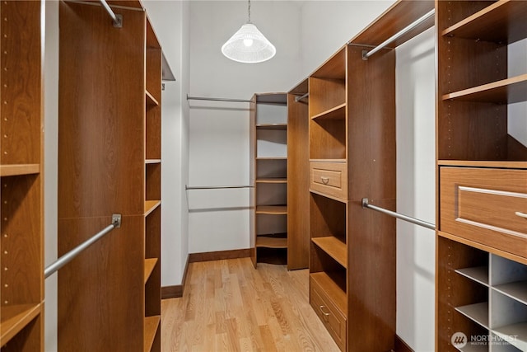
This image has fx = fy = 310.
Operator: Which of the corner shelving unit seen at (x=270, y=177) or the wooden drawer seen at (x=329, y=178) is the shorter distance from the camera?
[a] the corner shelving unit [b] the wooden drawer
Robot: [b] the wooden drawer
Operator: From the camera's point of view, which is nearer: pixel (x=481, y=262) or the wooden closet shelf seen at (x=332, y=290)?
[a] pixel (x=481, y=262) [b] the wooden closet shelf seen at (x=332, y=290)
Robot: [a] pixel (x=481, y=262)
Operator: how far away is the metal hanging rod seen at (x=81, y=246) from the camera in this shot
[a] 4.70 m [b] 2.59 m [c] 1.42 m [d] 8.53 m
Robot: [c] 1.42 m
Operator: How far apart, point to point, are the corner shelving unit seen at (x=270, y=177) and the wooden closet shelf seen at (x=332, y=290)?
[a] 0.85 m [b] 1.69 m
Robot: [b] 1.69 m
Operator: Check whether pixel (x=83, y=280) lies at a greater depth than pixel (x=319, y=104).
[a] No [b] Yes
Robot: [a] No
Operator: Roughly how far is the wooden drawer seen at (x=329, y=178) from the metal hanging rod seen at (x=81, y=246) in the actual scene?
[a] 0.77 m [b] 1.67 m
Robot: [b] 1.67 m
